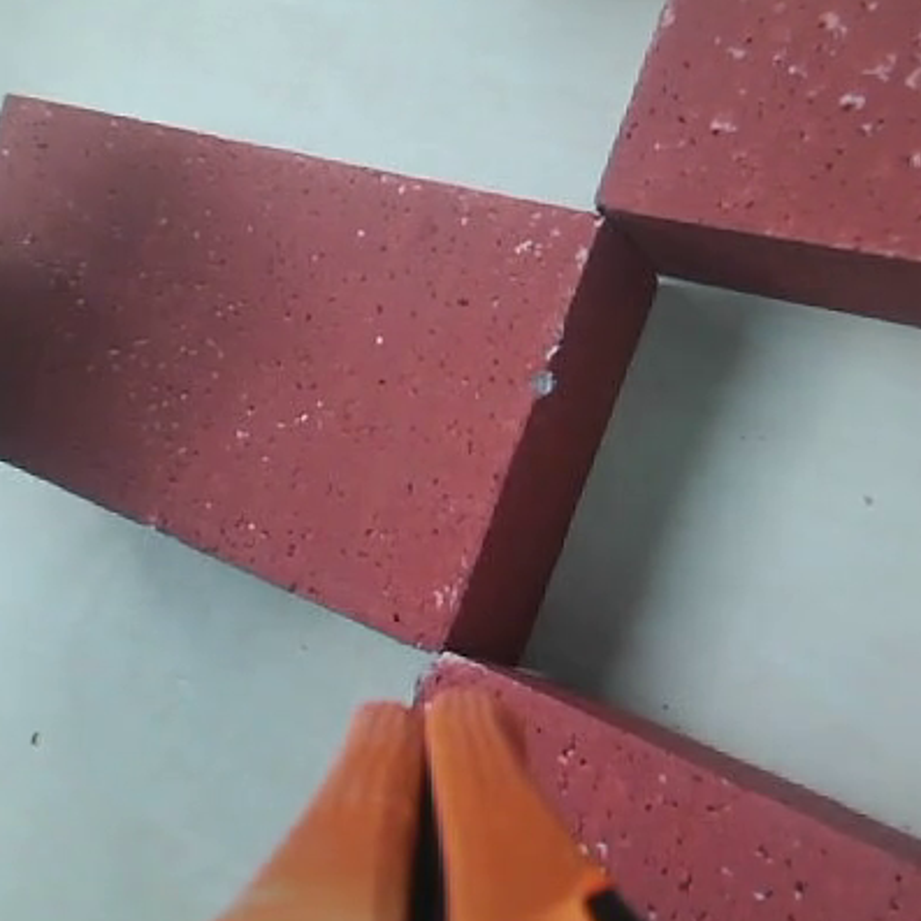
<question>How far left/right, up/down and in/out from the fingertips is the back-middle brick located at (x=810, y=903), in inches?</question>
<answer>right 3.1, down 3.5 and forward 3.4</answer>
